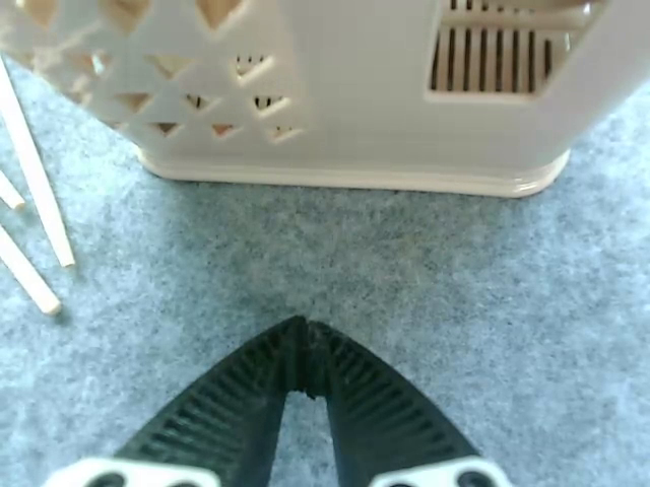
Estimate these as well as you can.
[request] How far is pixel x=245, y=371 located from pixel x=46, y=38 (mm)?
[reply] 78 mm
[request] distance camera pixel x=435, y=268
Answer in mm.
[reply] 143 mm
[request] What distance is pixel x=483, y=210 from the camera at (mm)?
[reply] 145 mm
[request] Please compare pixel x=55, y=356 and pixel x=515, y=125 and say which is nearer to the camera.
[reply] pixel x=515, y=125
